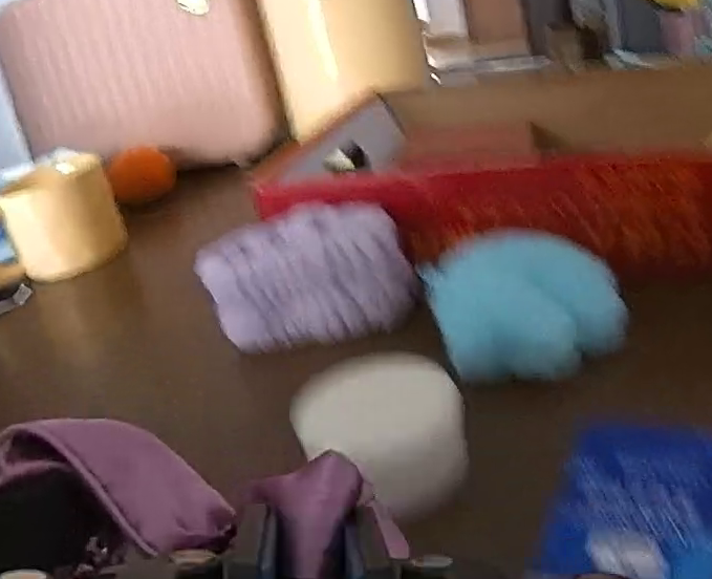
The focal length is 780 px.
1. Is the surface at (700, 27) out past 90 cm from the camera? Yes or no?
Yes.
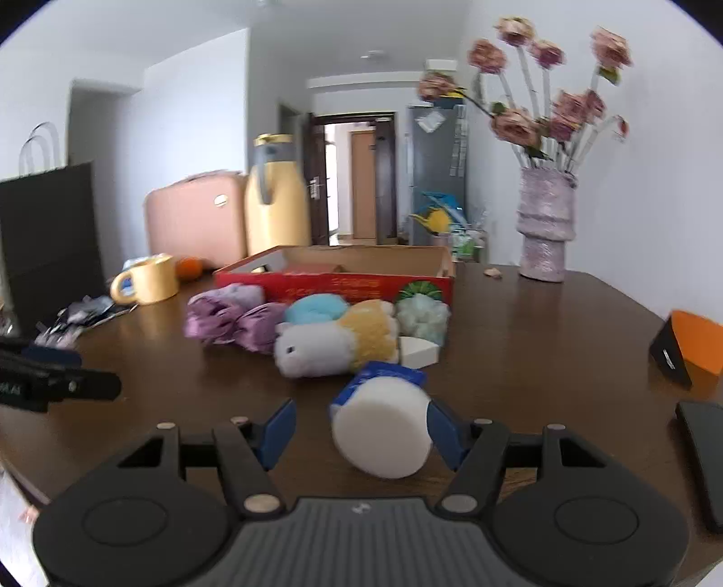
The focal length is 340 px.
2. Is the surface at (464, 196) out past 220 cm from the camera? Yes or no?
Yes.
